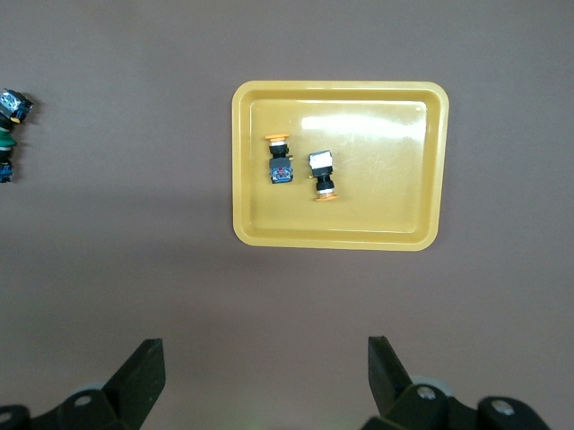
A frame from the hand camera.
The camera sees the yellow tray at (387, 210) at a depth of 58.2 cm.
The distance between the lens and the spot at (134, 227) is 61.9 cm.
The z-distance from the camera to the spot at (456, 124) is 54.8 cm.
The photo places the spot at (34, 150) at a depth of 60.9 cm.
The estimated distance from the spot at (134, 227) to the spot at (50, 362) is 33.6 cm.
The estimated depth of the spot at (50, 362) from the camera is 67.7 cm.
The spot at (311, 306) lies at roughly 61.6 cm from the camera.
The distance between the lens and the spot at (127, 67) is 57.3 cm.
